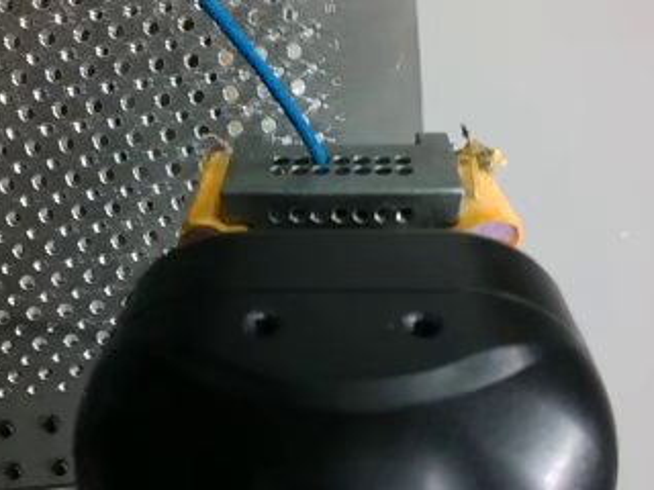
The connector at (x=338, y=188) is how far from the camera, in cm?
11.9 centimetres
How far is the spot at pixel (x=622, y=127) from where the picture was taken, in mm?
380 millimetres
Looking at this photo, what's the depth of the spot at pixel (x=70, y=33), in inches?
13.8 inches
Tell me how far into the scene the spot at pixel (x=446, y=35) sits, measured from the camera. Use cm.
36.3 centimetres
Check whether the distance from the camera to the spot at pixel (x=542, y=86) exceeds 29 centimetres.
yep
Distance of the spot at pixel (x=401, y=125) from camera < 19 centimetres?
nope
